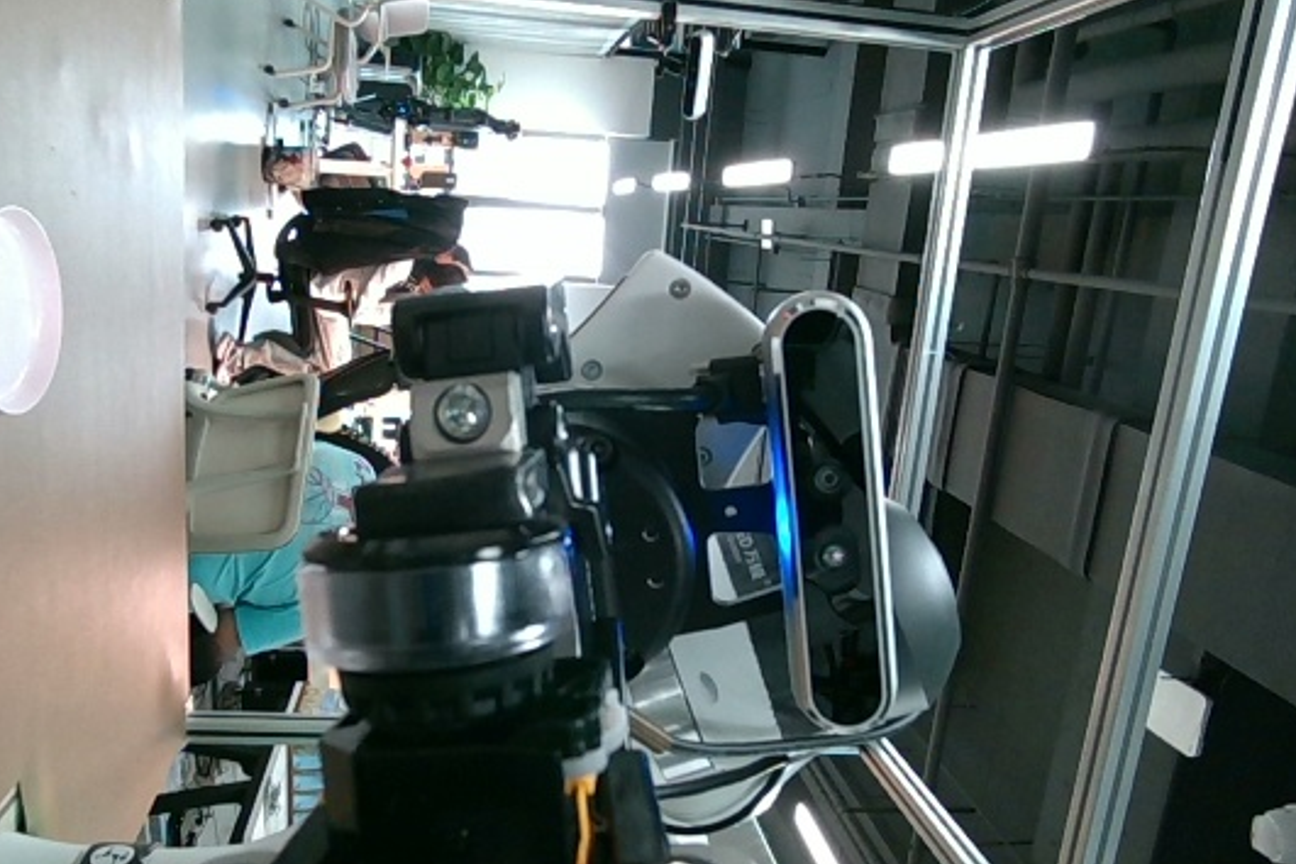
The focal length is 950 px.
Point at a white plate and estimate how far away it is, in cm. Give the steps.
Pixel: (1, 289)
Edges: (4, 208), (4, 413)
Size in the image = 413 − 208 = 205 px
Physical size ≈ 17.7 cm
Distance from the camera = focal length × physical size / size in the image = 950 × 17.7 / 205 = 82.0 cm
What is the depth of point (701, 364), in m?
0.259
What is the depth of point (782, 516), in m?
0.231
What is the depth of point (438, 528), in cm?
14.5
